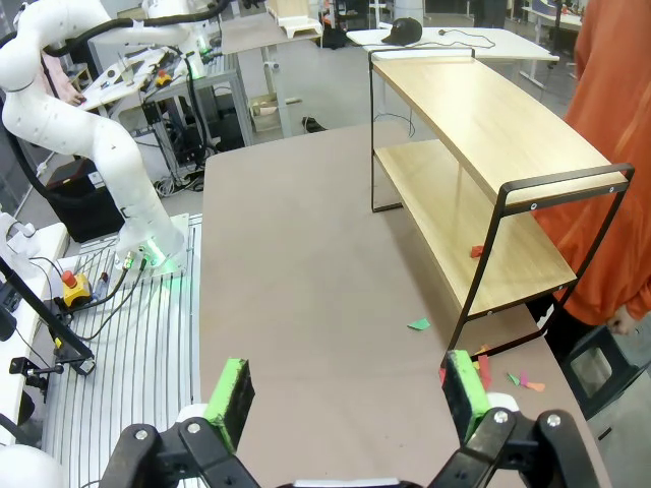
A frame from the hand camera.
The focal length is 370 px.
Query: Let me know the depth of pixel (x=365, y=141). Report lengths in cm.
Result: 101.6 centimeters
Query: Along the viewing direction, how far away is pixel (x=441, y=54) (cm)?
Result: 57.1 centimeters
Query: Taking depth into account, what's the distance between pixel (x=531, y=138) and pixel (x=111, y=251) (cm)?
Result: 112.0 centimeters
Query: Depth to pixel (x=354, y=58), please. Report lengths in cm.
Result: 371.8 centimeters
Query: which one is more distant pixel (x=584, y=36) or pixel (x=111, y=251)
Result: pixel (x=111, y=251)
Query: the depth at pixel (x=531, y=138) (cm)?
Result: 37.4 centimeters
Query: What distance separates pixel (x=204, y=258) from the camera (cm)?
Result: 76.7 centimeters
